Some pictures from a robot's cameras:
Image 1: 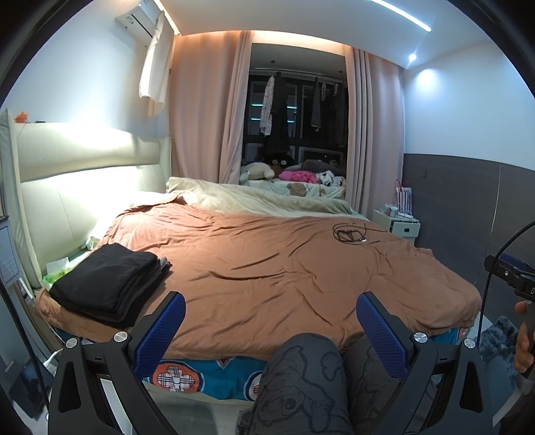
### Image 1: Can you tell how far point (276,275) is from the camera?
approximately 67.0 centimetres

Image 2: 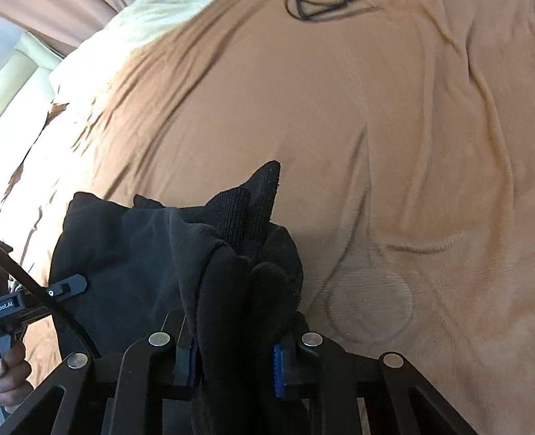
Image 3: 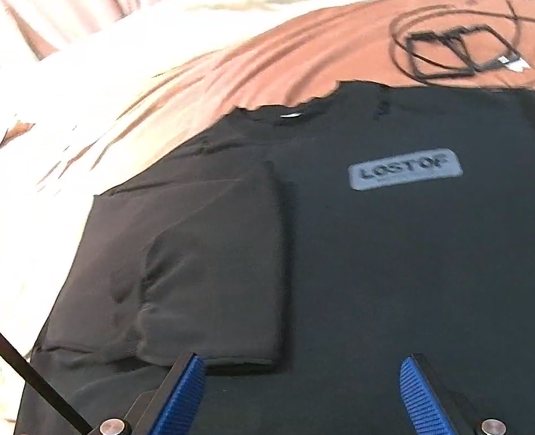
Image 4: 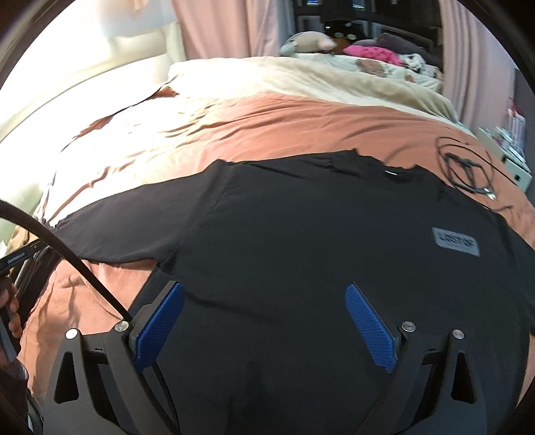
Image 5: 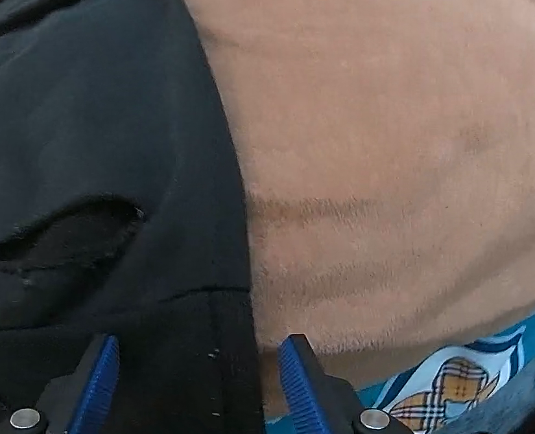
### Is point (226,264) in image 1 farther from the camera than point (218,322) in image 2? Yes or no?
yes

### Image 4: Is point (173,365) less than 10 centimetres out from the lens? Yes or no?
no

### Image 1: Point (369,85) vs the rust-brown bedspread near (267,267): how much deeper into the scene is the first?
approximately 78.9 centimetres

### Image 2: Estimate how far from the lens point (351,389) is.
approximately 6.3 centimetres

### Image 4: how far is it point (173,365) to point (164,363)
approximately 1.3 centimetres

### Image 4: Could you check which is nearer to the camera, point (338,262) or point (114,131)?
point (338,262)

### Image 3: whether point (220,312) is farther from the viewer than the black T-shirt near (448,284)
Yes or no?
yes

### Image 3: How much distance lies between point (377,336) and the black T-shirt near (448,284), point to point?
approximately 6.5 centimetres

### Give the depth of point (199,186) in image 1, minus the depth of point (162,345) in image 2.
139.4 centimetres

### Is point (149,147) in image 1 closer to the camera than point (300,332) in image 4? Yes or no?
no

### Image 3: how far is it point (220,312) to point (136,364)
approximately 9.9 centimetres

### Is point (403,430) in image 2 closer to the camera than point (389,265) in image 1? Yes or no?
yes

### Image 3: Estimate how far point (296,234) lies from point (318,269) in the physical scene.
approximately 4.5 centimetres

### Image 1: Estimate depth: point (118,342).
approximately 5.9 centimetres

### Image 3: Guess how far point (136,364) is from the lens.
approximately 28.2 centimetres

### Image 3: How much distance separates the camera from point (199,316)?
approximately 27.6 centimetres

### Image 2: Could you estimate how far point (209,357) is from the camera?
approximately 8.0 centimetres

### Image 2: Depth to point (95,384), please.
approximately 6.0 centimetres

